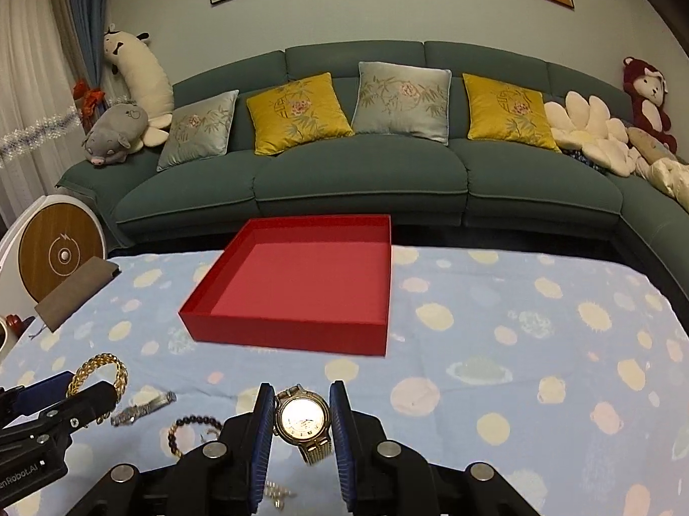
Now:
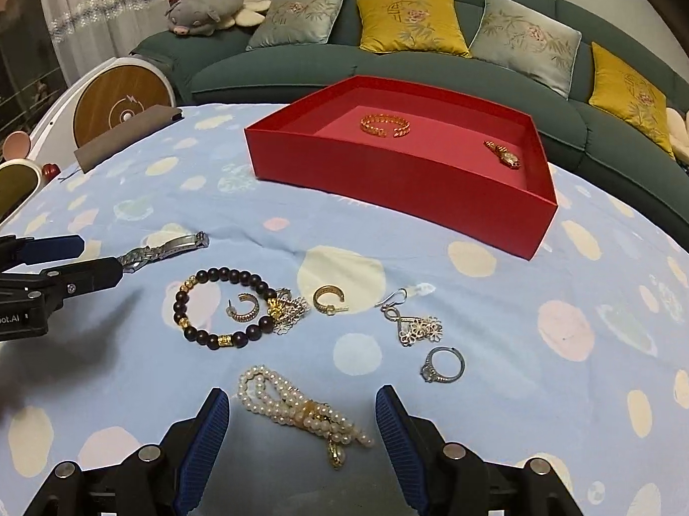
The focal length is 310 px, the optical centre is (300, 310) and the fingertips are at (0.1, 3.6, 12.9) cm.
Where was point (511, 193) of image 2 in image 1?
[356, 326]
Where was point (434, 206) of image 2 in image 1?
[310, 343]
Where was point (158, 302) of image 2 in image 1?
[156, 443]
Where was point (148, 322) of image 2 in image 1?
[154, 456]
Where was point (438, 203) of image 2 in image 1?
[312, 341]
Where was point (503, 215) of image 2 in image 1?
[354, 338]
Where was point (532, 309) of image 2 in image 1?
[387, 392]
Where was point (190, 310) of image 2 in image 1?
[179, 445]
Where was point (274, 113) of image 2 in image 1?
[194, 291]
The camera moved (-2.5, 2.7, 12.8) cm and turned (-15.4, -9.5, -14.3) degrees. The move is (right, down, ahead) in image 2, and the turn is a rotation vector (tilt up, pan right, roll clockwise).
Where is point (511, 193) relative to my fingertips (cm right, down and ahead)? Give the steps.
Match in image 1: (356, 326)
Lens distortion: too large to triangulate
Estimated depth ~ 14.5 cm
Right of the camera ~ 12.7 cm
Down from the camera ~ -7.0 cm
From the fingertips = (right, down, depth) - fingertips = (12.7, -7.0, 14.5) - (0.1, 3.6, 12.9) = (12.6, -10.6, 1.6) cm
Is that point where the fingertips would close? no
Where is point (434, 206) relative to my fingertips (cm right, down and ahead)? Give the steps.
Match in image 1: (310, 343)
Lens distortion: too large to triangulate
Estimated depth ~ 18.8 cm
Right of the camera ~ 9.1 cm
Down from the camera ~ -7.1 cm
From the fingertips = (right, down, depth) - fingertips = (9.1, -7.1, 18.8) - (0.1, 3.6, 12.9) = (9.0, -10.7, 5.9) cm
Is that point where the fingertips would close? no
